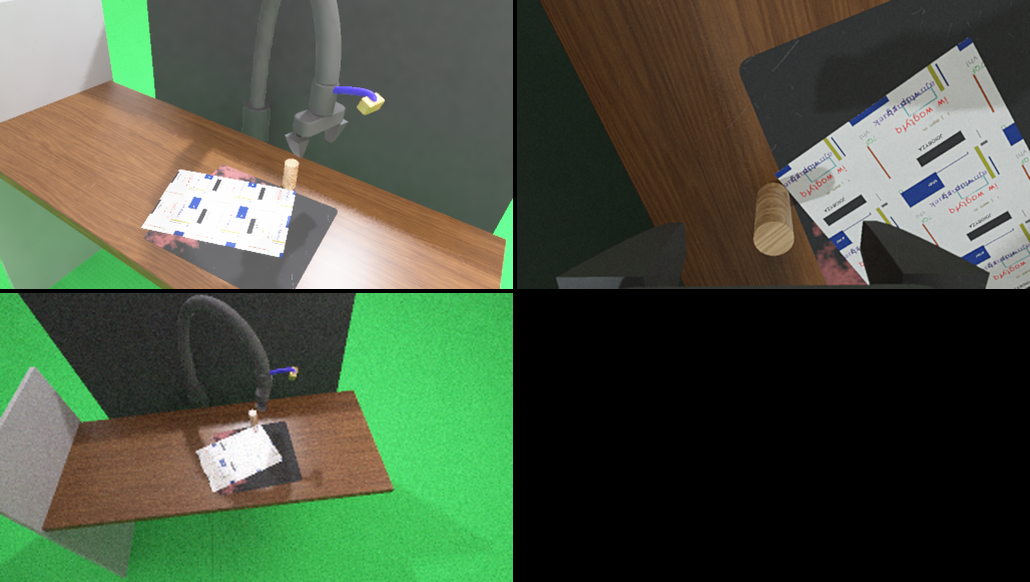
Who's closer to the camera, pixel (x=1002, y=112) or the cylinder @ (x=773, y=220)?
the cylinder @ (x=773, y=220)
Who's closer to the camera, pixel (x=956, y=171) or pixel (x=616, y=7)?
pixel (x=616, y=7)
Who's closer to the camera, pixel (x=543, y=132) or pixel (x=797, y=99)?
pixel (x=797, y=99)
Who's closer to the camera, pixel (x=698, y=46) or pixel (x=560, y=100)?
pixel (x=698, y=46)
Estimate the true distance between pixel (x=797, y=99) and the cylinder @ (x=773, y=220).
10.9 cm
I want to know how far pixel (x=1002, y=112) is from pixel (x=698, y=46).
28.4 cm
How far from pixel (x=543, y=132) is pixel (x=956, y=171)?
58.6 cm
